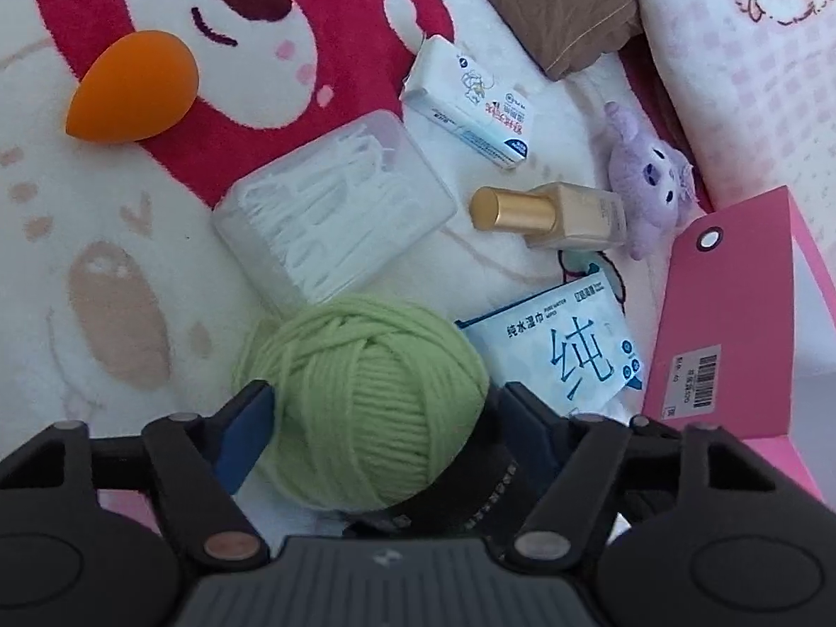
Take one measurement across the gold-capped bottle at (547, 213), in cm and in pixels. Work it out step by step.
Physical span ≈ 3.6 cm
Edge pixels: (546, 247), (548, 185)
Span in pixels = √((548 − 546)² + (247 − 185)²) = 62 px
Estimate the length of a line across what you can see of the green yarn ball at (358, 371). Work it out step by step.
Physical span ≈ 6.1 cm
Edge pixels: (340, 297), (392, 505)
Span in pixels = √((392 − 340)² + (505 − 297)²) = 214 px
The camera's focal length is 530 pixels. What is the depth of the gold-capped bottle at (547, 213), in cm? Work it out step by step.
Depth = focal length × physical span ÷ span in pixels = 530 × 3.6 ÷ 62 = 30.8 cm
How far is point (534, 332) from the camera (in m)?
0.261
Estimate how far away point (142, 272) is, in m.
0.175
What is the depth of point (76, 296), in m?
0.159
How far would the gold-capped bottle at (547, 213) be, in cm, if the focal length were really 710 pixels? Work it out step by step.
Depth = focal length × physical span ÷ span in pixels = 710 × 3.6 ÷ 62 = 41.2 cm
